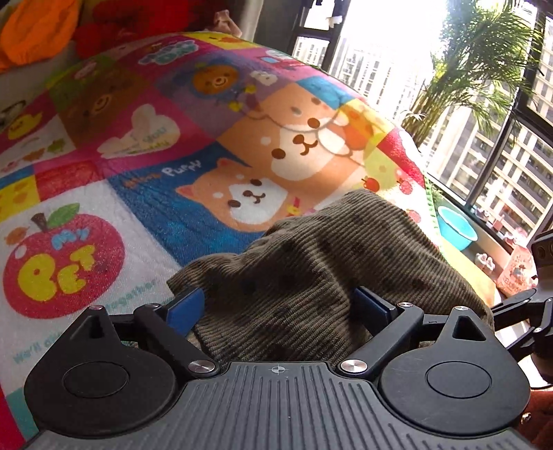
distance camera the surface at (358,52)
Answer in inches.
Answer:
83.2
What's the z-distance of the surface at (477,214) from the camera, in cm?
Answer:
161.8
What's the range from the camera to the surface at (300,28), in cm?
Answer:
247.8
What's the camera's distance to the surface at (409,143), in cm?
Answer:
44.3
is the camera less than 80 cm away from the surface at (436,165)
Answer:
No
